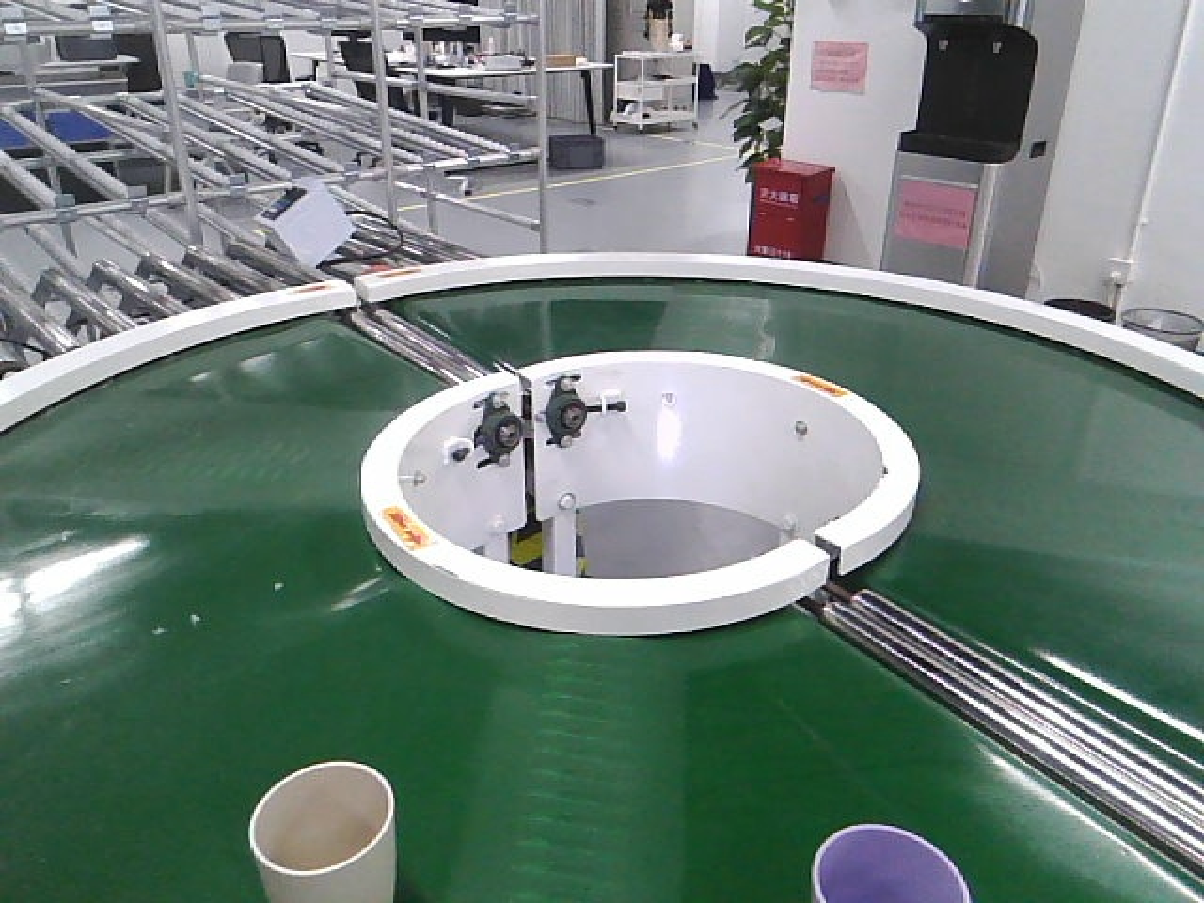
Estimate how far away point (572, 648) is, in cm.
80.9
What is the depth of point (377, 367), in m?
1.391
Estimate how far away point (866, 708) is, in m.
0.754
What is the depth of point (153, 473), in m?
1.110
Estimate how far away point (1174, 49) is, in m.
2.895
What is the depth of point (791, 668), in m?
0.793
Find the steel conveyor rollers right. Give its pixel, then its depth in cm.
(1031, 719), 75.2 cm
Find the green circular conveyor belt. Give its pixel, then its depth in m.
(200, 604), 0.883 m
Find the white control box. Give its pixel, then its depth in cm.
(313, 222), 204.5 cm
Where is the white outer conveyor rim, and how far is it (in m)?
(27, 380), 1.256 m
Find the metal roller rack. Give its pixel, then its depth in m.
(189, 164), 2.343 m
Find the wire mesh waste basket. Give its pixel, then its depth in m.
(1159, 318), 3.120 m
